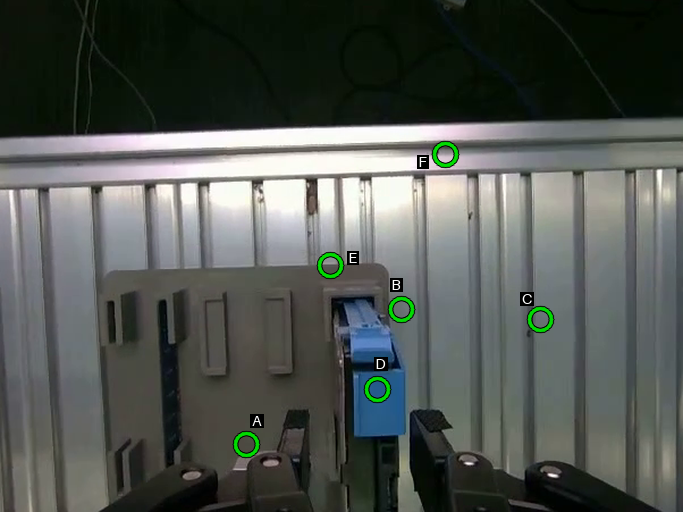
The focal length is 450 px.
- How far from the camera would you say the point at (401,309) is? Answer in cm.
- 33.7 cm
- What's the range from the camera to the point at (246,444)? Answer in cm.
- 32.8 cm
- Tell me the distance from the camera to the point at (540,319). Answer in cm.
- 34.0 cm
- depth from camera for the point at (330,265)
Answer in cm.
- 32.7 cm
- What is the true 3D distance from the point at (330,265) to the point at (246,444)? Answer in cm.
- 14.6 cm
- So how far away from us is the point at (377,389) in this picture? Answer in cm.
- 17.6 cm
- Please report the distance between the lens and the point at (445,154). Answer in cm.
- 33.5 cm
